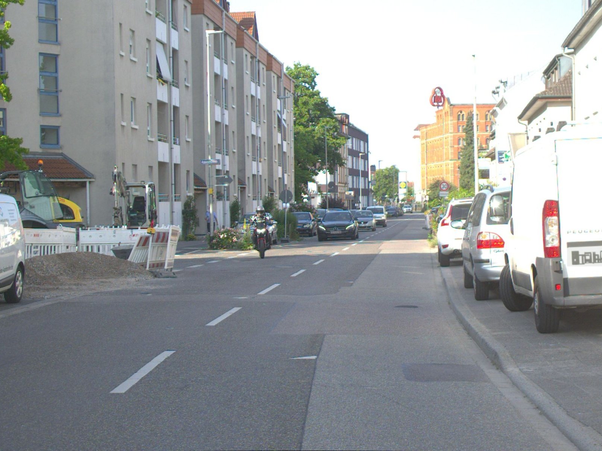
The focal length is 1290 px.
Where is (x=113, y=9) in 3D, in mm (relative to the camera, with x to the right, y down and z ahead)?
(-7310, -8335, 50108)

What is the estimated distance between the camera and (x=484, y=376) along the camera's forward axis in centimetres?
1177

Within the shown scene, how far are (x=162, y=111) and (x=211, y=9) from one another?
14999 millimetres

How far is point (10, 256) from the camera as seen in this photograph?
761 inches

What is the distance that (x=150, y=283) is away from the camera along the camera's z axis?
83.1 ft

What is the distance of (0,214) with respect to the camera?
63.3 feet

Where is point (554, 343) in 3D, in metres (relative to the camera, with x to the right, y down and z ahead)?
(2.64, 1.22, 13.47)

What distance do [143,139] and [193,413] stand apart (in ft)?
145

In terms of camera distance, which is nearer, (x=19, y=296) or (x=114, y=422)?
(x=114, y=422)

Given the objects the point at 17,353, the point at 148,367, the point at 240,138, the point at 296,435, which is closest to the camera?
the point at 296,435

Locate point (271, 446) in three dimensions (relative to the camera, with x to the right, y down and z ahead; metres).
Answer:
(-0.19, 1.39, 8.18)

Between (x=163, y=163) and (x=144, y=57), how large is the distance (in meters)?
5.61

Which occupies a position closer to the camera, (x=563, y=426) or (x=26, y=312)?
(x=563, y=426)

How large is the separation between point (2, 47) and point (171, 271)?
19.9m

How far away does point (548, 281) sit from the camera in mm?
14389

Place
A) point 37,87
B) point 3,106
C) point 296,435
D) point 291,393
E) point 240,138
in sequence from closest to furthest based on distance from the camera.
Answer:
point 296,435 < point 291,393 < point 3,106 < point 37,87 < point 240,138

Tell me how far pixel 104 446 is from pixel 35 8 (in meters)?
42.8

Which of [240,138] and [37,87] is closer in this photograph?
[37,87]

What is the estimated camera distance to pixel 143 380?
36.7 feet

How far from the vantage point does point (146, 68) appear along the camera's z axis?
175 feet

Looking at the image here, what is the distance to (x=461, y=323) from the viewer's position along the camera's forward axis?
16.9 metres

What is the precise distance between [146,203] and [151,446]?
39.6 metres

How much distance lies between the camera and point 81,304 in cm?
2009
